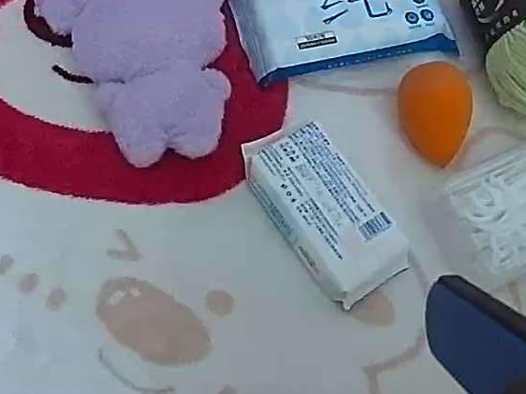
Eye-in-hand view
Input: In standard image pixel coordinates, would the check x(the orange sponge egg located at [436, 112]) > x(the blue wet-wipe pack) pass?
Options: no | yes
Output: yes
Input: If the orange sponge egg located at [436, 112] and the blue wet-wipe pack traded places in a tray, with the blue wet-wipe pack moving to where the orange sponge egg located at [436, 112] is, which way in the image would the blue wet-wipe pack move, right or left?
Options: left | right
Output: right
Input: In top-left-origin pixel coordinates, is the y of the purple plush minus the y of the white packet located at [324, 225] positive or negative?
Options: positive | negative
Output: negative
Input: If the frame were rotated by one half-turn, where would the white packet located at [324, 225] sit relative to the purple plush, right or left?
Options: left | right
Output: left
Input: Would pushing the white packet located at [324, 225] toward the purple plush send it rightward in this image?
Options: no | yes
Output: no
